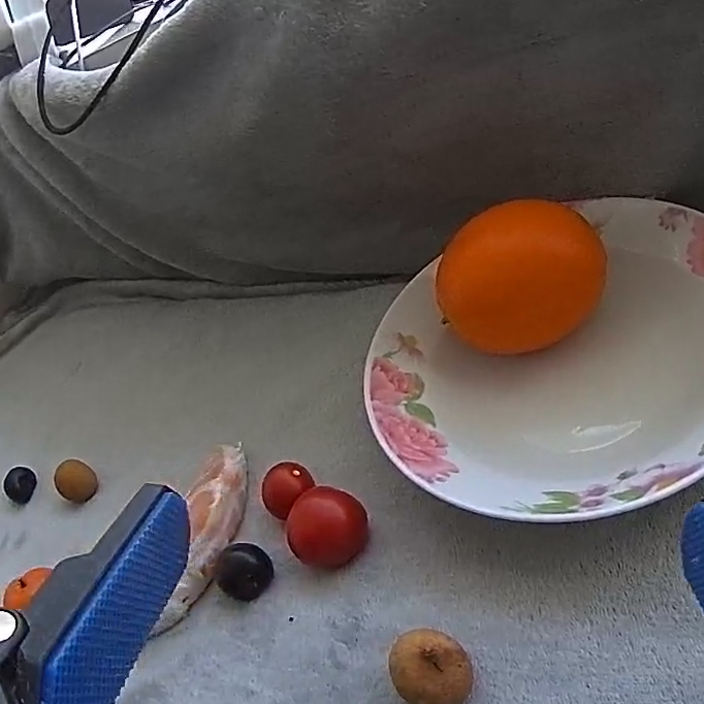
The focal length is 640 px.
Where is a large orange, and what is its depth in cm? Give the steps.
Pixel: (520, 276)
Edge pixels: (449, 323), (593, 228)
Apparent span = √((593 − 449)² + (323 − 228)²) = 173 px
Physical span ≈ 7.3 cm
Distance from the camera = focal length × physical span ÷ apparent span = 640 × 7.3 ÷ 173 = 27.0 cm
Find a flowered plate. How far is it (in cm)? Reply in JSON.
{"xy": [630, 410], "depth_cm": 24.6}
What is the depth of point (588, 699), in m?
0.172
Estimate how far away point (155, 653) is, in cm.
22.9
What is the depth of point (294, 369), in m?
0.341
